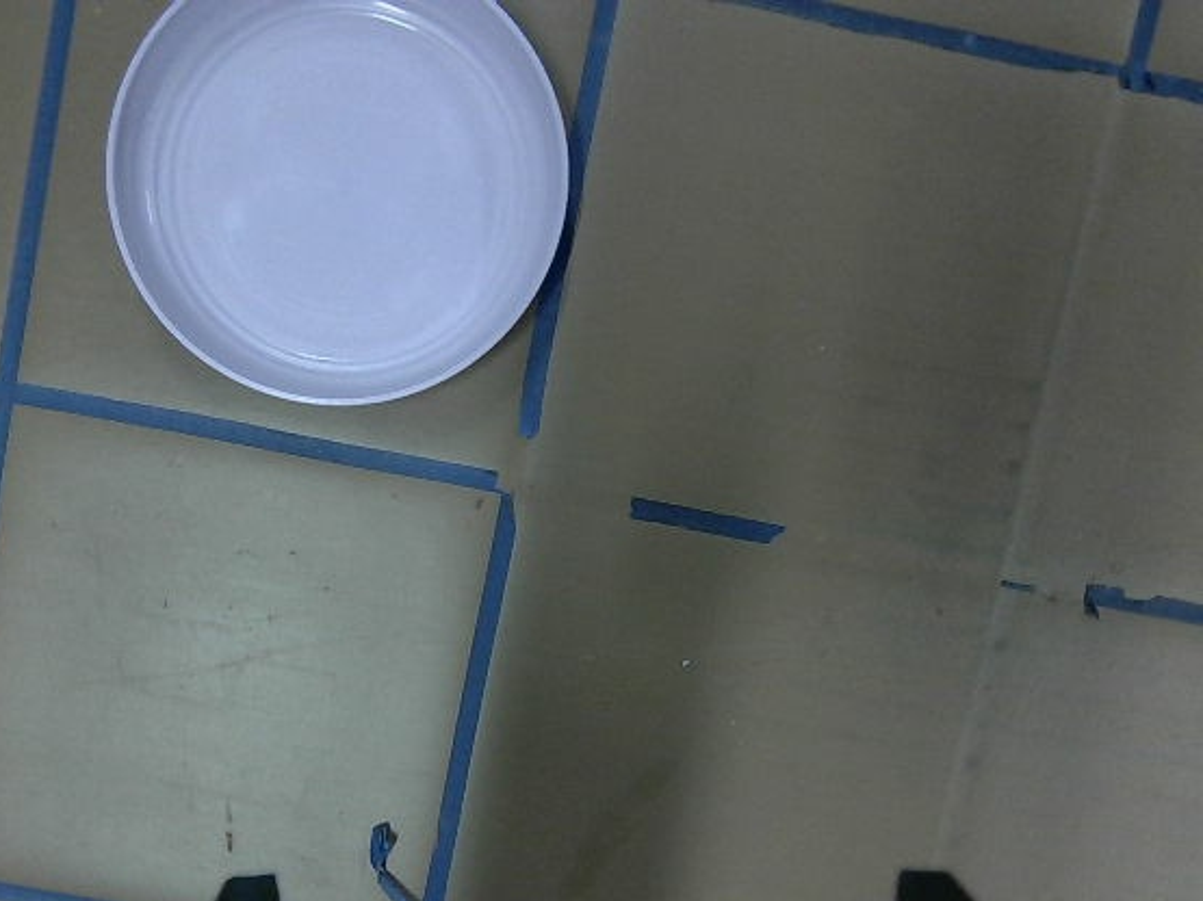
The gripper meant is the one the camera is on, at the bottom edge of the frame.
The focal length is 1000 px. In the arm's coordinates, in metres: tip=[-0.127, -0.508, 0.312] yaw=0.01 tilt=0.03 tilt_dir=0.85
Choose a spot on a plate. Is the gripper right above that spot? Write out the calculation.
Plate: at (339, 172)
Going straight down, the gripper lands at: (527, 589)
Error right in the image ≈ -0.084 m
Error up in the image ≈ 0.192 m
Image right, in the arm's axes = (cos(yaw), sin(yaw)) = (cos(0.01), sin(0.01)) = (1.000, 0.010)
Image up, in the arm's axes = (-sin(yaw), cos(yaw)) = (-0.010, 1.000)
Move = error right · image right + error up · image up = -0.084 · (1.000, 0.010) + 0.192 · (-0.010, 1.000) = (-0.086, 0.191) m
Goal = tip + move = (-0.127, -0.508) + (-0.086, 0.191) = (-0.213, -0.317) m
Distance to move = √((-0.086)² + 0.191²) = 0.209 m
Lined up (within 0.02 m)? 0.209 ≥ 0.02, so no
